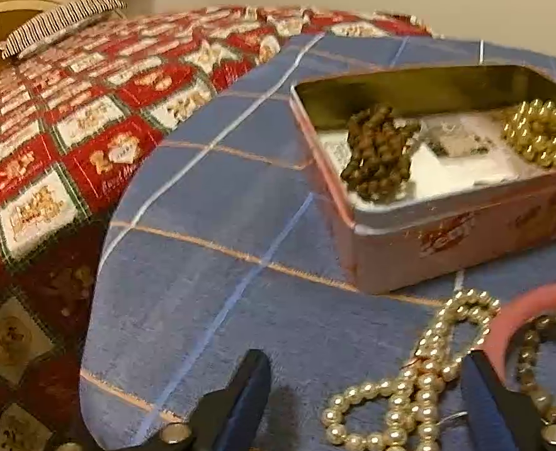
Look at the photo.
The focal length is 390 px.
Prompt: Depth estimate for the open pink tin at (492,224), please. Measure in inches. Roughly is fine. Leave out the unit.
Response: 6

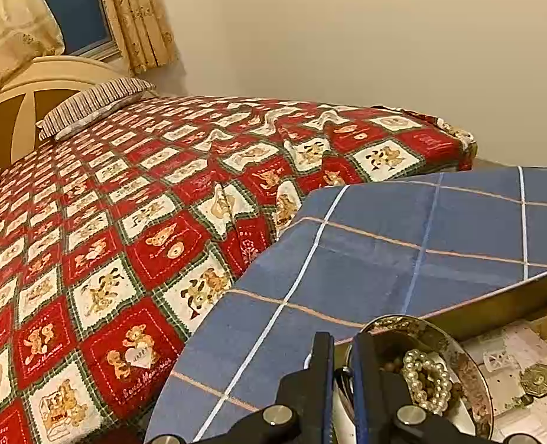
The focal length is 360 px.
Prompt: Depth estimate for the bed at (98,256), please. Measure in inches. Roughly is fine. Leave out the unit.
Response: 17

